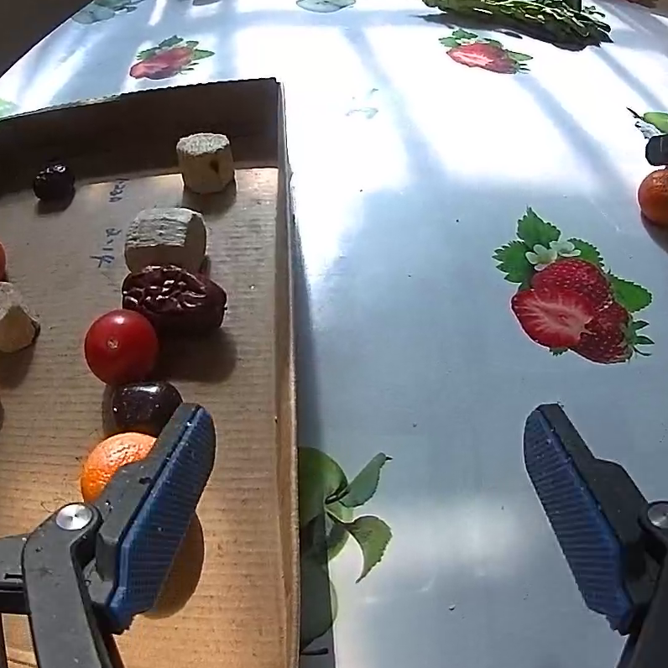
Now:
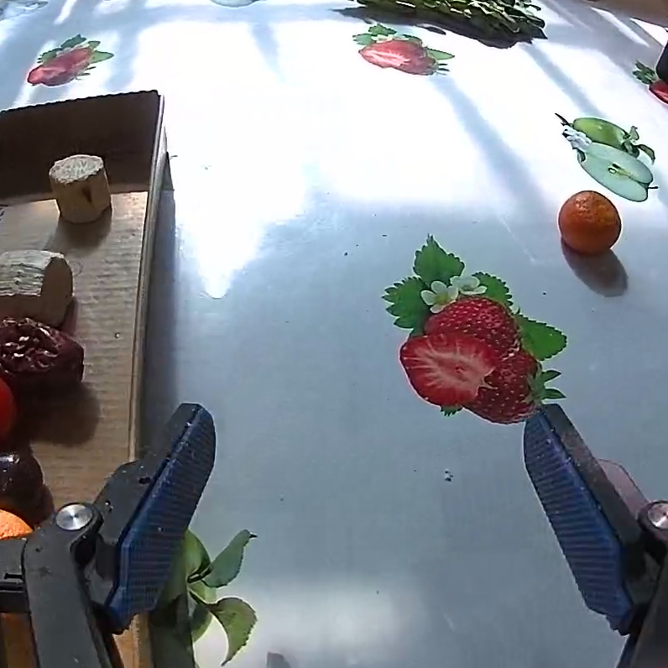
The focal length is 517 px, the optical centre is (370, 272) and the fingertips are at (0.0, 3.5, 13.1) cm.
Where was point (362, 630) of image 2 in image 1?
[489, 544]
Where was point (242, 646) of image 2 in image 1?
[376, 562]
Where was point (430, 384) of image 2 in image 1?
[539, 329]
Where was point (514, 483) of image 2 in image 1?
[615, 416]
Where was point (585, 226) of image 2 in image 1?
[661, 200]
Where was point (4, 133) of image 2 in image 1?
[123, 113]
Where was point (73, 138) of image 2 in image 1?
[192, 120]
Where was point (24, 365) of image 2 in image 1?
[170, 306]
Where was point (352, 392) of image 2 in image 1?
[471, 335]
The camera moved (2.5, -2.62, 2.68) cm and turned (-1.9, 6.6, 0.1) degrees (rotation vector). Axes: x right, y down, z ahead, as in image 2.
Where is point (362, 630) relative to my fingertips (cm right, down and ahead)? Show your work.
Same point in image 1: (489, 544)
Lens distortion: too large to triangulate
Depth by eye ≈ 13.5 cm
Right of the camera ≈ -0.3 cm
Down from the camera ≈ 11.3 cm
From the fingertips = (right, down, depth) − fingertips = (-0.3, 11.3, 13.5) − (0.0, 3.5, 13.1) = (-0.3, 7.8, 0.4) cm
Would the fingertips close on that exact spot? no
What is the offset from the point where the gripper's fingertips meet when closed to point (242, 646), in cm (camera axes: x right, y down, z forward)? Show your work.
Same point in image 1: (376, 562)
Lens distortion: too large to triangulate
Depth by eye ≈ 12.7 cm
Right of the camera ≈ -4.0 cm
Down from the camera ≈ 11.7 cm
From the fingertips = (right, down, depth) − fingertips = (-4.0, 11.7, 12.7) − (0.0, 3.5, 13.1) = (-4.0, 8.2, -0.4) cm
Would the fingertips close on that exact spot? no
